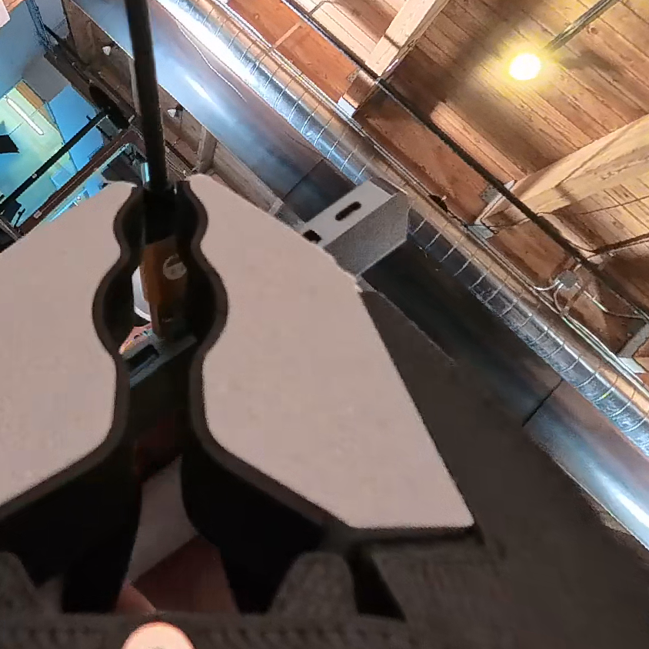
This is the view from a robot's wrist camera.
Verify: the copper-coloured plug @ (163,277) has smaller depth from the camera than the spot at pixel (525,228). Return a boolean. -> True
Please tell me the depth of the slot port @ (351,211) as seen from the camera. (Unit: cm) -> Estimated at 17.6 centimeters.
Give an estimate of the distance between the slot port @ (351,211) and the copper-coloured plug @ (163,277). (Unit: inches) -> Looks like 2.4 inches.
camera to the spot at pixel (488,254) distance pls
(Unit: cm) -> Depth: 431.0 centimeters.
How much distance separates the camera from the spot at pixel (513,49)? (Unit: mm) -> I'd say 3620 millimeters.
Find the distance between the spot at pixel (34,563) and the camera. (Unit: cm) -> 6.7 centimeters or so.
